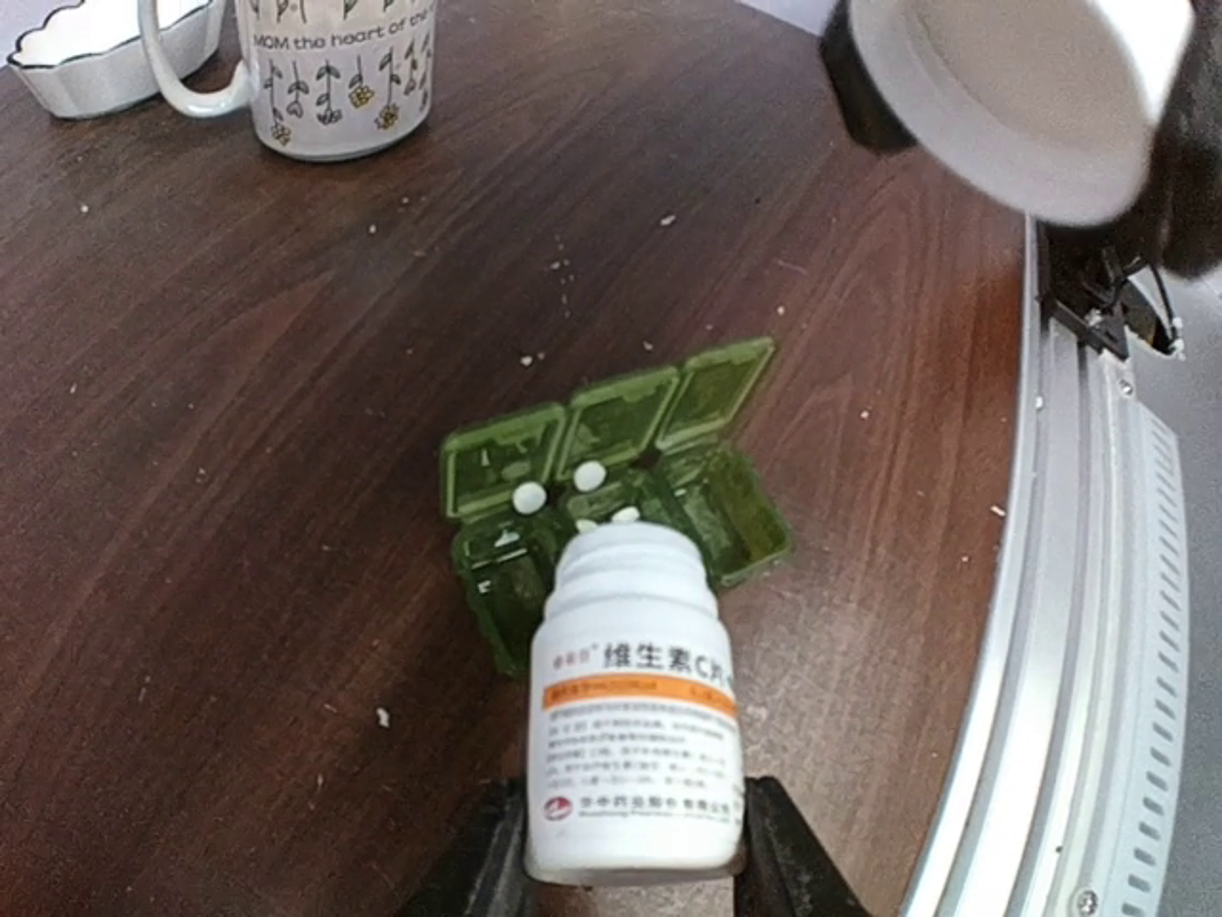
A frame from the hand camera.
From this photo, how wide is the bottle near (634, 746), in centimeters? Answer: Roughly 2.9cm
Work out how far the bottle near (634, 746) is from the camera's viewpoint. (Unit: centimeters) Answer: Roughly 7.7cm
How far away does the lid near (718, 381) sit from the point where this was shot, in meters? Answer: Roughly 0.157m
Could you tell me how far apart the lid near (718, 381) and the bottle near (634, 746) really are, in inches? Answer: Roughly 4.0in
